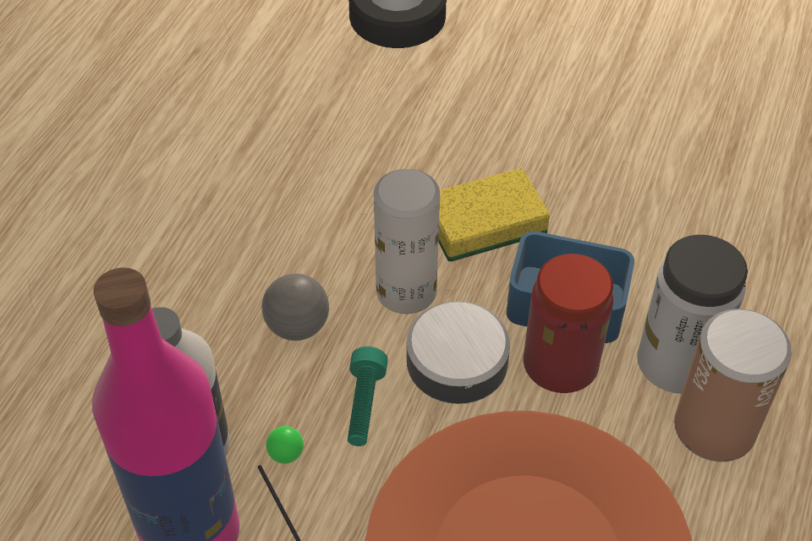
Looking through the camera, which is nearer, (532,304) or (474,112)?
(532,304)

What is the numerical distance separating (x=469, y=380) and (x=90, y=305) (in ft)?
1.12

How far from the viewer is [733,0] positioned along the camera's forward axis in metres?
1.34

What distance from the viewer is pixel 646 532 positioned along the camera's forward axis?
937 millimetres

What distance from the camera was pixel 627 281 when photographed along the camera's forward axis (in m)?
1.04

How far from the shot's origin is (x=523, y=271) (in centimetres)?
110.3

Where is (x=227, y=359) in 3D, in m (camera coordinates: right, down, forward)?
(-0.151, 0.075, 1.047)

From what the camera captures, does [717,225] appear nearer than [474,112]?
Yes

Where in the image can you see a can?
(458,352)

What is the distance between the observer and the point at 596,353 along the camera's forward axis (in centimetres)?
99.1

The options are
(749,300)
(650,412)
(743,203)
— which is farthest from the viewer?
(743,203)

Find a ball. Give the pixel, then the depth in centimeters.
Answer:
(284, 445), 96.4 centimeters

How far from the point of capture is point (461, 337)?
3.342 ft

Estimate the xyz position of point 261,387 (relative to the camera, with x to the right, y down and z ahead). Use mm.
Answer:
(-120, 97, 1029)

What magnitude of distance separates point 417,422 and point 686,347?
0.729 ft

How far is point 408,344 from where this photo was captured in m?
1.02

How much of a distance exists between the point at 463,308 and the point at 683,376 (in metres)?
0.19

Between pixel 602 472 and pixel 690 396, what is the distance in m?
0.09

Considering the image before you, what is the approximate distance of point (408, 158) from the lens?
119.3 centimetres
